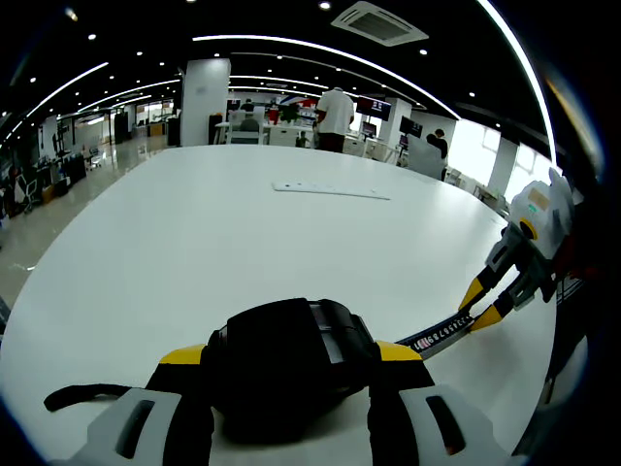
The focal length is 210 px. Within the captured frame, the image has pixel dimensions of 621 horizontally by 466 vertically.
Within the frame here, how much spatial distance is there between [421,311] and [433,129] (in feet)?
23.57

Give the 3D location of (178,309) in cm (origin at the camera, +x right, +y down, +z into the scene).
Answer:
(-10.7, 5.6, 15.0)

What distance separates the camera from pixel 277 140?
289.7cm

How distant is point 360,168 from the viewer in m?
0.66

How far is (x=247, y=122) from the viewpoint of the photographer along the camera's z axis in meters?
2.43

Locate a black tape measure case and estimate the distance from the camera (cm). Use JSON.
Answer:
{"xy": [288, 361], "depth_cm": 6.9}

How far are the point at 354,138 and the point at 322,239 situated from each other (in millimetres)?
4632

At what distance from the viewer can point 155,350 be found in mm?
114

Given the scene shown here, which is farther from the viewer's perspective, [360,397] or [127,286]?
[127,286]

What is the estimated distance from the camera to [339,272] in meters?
0.22

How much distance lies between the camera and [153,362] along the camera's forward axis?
0.11 metres

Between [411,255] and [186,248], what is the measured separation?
0.30 m

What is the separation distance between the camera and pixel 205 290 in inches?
6.79

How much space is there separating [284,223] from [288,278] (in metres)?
0.10

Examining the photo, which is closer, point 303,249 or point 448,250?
point 303,249

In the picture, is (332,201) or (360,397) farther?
(332,201)

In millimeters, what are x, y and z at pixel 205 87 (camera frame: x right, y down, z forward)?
(-2285, -3731, 3426)

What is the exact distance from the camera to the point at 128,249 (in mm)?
191
